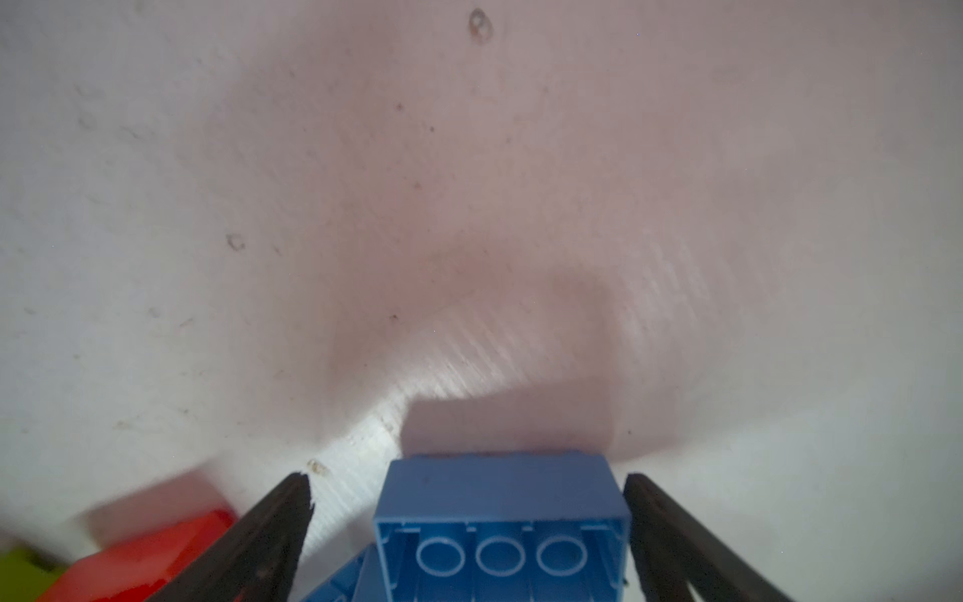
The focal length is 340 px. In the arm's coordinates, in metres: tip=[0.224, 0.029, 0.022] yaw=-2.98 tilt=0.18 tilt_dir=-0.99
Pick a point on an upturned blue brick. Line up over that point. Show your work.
Upturned blue brick: pixel (500, 520)
Going straight down, the gripper lands at: (460, 491)
Error right in the picture ≈ 0.011 m
Error up in the picture ≈ 0.002 m
Picture right, in the arm's axes = (cos(yaw), sin(yaw)) = (cos(-2.98), sin(-2.98)) = (-0.987, -0.161)
Picture up, in the arm's axes = (-sin(yaw), cos(yaw)) = (0.161, -0.987)
Move = error right * picture right + error up * picture up = 0.011 * (-0.987, -0.161) + 0.002 * (0.161, -0.987) = (-0.011, -0.004) m
New position = tip + move = (0.224, 0.029) + (-0.011, -0.004) = (0.213, 0.025) m
Length of the move = sqrt((-0.011)^2 + (-0.004)^2) = 0.012 m
Lined up before the move (within 0.02 m)? 0.012 < 0.02, so yes
